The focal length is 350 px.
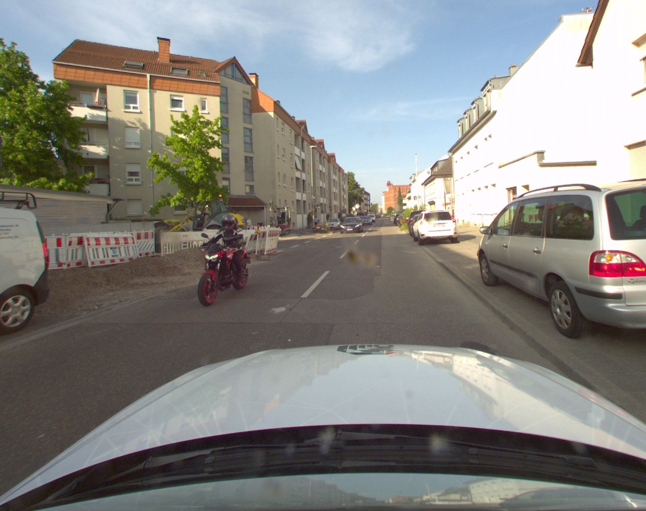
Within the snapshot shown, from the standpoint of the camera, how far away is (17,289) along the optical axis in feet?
18.2

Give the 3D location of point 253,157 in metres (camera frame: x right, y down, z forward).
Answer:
(-6.68, -9.66, 34.59)

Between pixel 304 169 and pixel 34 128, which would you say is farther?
pixel 304 169

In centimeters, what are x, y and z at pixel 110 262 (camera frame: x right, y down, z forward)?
(-669, 14, 1207)

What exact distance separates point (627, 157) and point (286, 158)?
108 feet

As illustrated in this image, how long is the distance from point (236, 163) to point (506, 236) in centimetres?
3108

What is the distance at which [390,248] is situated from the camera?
15.7 meters

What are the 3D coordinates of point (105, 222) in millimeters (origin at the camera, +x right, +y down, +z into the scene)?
(-8713, -1410, 15178)

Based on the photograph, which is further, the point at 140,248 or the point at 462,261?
the point at 140,248

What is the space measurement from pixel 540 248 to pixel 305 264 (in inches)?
311

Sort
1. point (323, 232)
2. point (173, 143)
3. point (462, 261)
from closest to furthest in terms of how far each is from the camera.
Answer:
point (462, 261) → point (173, 143) → point (323, 232)

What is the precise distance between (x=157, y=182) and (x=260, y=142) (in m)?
10.4

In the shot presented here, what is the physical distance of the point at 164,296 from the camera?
7.41 m

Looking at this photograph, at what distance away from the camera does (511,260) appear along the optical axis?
5046 millimetres

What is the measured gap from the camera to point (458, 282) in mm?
7451

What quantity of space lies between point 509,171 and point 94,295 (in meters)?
19.0

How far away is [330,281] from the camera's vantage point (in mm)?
8065

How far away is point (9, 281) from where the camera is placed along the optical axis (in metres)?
5.38

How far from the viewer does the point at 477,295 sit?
6.09 m

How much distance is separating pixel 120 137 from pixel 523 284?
99.5 feet

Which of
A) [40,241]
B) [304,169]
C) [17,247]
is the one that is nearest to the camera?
[17,247]

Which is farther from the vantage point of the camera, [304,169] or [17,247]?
[304,169]

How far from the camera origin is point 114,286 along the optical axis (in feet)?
28.3
